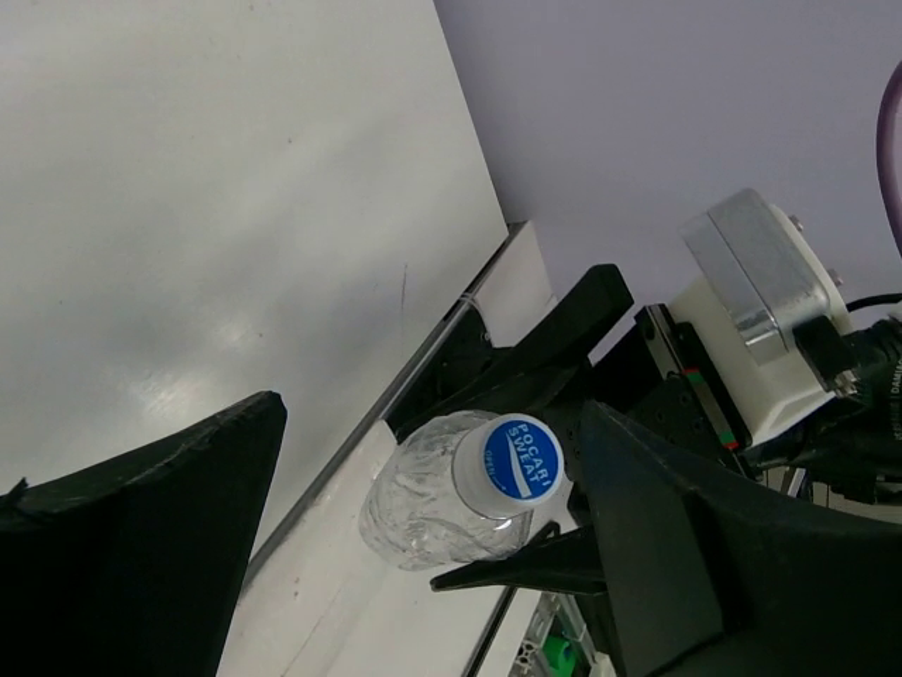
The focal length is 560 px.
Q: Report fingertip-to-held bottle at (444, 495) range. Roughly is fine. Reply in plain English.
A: Distance from the fingertips to the held bottle at (444, 495): 6 cm.
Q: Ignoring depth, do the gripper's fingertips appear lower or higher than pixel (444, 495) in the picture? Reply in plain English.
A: In the picture, the gripper's fingertips appear higher than pixel (444, 495).
